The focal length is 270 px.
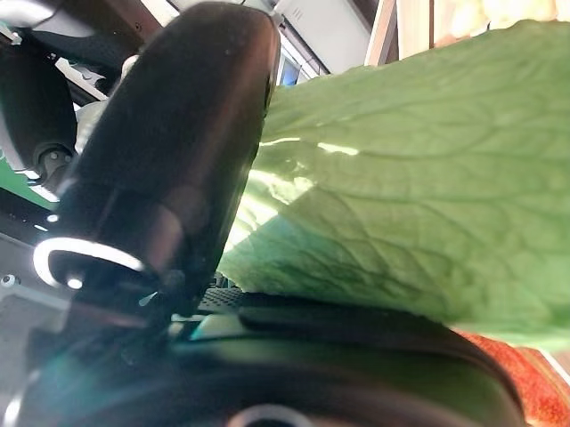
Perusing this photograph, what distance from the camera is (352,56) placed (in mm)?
1502

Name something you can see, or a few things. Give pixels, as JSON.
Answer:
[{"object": "green leaves", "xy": [401, 178]}]
